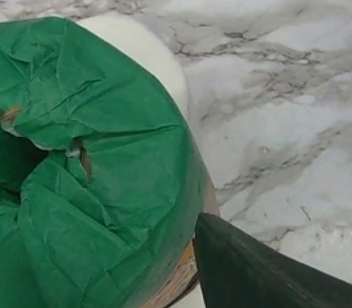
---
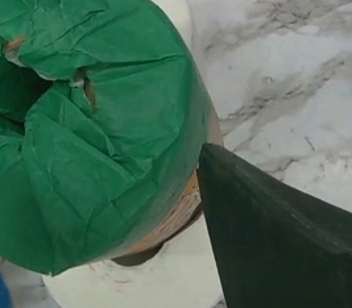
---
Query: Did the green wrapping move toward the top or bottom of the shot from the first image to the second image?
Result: top
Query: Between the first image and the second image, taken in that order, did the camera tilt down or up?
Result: down
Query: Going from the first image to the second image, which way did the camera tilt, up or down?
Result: down
